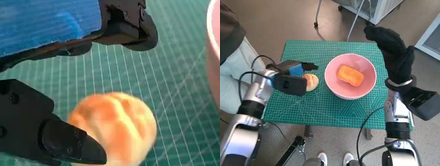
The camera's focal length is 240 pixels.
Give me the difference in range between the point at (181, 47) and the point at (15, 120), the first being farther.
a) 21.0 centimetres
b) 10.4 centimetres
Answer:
a
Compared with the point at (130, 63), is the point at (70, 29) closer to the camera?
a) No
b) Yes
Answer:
b
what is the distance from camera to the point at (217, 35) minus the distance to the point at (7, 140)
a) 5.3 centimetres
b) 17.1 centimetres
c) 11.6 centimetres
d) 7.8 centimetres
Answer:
c
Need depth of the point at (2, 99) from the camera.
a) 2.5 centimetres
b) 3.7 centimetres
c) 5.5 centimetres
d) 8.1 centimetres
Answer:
d
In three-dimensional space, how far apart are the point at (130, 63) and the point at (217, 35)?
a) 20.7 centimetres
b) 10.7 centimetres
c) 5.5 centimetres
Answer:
b
